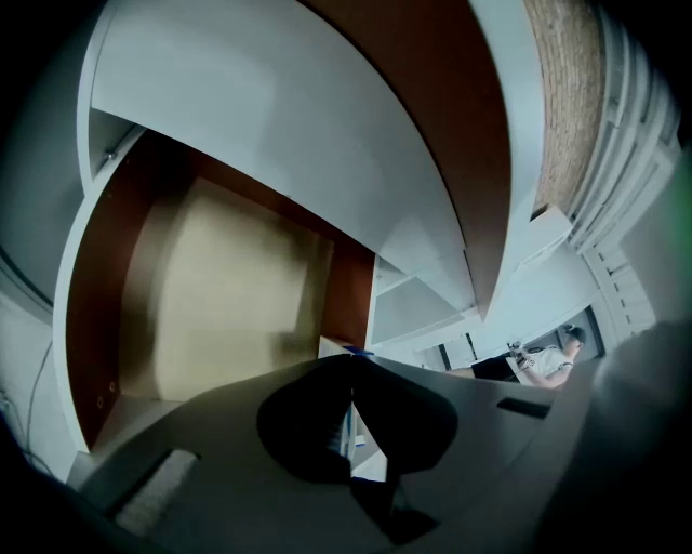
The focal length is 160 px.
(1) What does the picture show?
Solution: A fisheye view from a gripper facing an open, empty compartment in white and brown furniture, with a person in the background at the right.
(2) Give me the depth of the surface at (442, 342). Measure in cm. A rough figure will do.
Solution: 130 cm
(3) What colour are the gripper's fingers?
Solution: Black
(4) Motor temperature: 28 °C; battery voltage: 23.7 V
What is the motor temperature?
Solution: The motor temperature is 28 °C.
